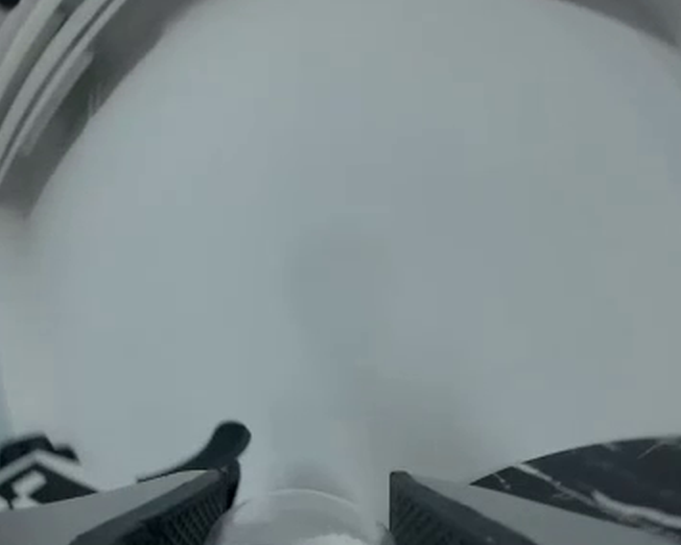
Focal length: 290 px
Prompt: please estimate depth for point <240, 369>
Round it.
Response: around 0.77 metres

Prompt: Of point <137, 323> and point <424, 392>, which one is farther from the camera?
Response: point <137, 323>

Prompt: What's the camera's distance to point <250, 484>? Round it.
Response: around 0.73 metres

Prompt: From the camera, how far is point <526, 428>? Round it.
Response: around 0.55 metres

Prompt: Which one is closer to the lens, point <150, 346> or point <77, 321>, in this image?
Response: point <150, 346>

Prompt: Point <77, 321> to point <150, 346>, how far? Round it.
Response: around 0.61 metres

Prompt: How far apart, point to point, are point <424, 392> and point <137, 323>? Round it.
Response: around 1.01 metres

